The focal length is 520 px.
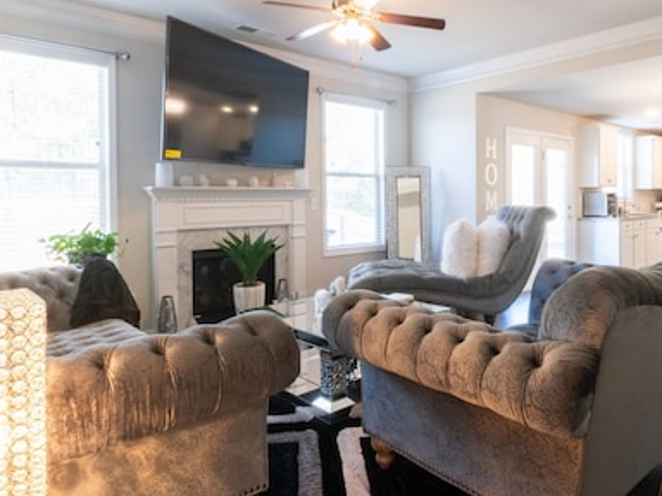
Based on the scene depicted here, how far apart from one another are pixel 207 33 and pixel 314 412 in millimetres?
2805

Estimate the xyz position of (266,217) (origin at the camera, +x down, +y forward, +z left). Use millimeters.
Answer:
(-287, 4826, 563)

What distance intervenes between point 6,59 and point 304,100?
2187 millimetres

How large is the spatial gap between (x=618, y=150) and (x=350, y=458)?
255 inches

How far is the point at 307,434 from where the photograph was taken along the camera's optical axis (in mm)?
2597

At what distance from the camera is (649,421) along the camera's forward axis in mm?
1666

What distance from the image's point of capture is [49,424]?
1.44 metres

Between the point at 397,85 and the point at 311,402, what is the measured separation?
4019mm

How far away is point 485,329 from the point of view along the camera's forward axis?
65.4 inches

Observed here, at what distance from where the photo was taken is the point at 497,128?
17.9ft

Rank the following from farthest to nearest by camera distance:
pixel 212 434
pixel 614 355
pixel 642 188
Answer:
pixel 642 188
pixel 212 434
pixel 614 355

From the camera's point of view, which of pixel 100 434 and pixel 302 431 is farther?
pixel 302 431

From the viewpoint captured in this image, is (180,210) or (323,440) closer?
(323,440)

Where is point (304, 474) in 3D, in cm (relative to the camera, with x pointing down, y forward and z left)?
(94, 226, 9)

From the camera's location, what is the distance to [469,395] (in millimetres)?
1513

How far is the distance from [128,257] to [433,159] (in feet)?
10.7

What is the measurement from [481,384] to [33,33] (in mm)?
3950

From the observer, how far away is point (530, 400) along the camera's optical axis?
1343mm

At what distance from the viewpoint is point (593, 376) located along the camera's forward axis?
1.33 metres

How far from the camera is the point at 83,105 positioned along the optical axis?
410cm

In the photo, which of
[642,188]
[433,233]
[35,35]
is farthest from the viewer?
[642,188]

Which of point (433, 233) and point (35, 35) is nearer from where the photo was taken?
point (35, 35)

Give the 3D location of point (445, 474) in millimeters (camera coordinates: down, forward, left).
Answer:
(802, 1865, -417)
